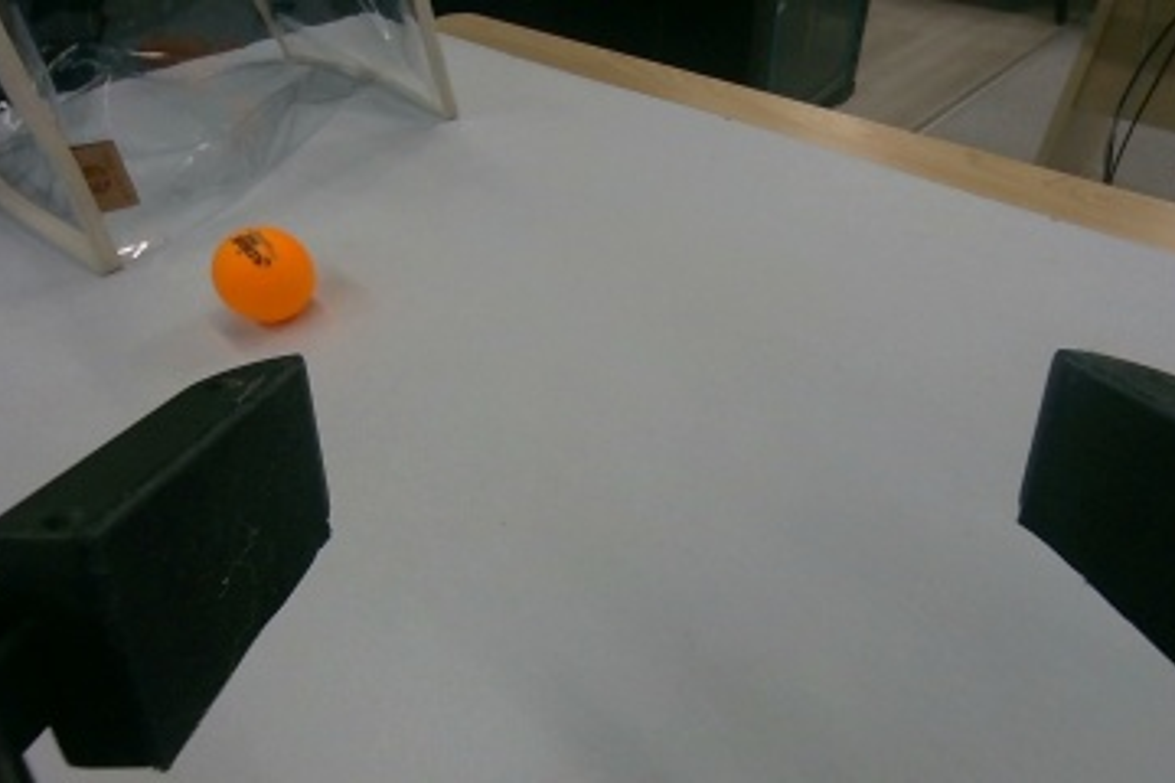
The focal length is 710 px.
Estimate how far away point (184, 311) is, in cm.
31.8
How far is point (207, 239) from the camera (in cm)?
36.3
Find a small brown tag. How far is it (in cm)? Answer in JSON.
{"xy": [96, 154], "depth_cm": 31.9}
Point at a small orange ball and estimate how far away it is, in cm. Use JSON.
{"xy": [259, 265], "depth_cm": 28.4}
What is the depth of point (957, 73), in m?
2.383
